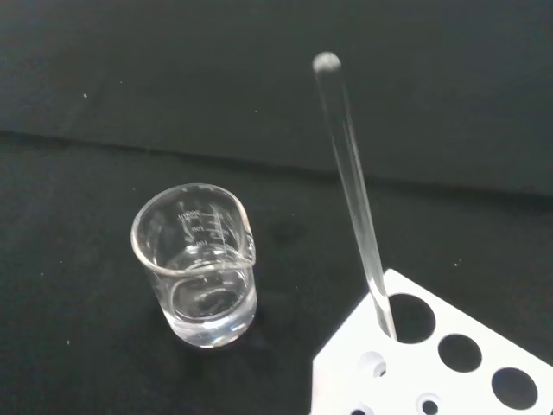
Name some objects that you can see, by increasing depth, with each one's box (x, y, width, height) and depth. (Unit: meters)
- glass stirring rod: [313, 52, 84, 288], 0.158 m
- white test tube rack: [311, 270, 242, 145], 0.261 m
- clear glass beaker: [131, 183, 126, 165], 0.369 m

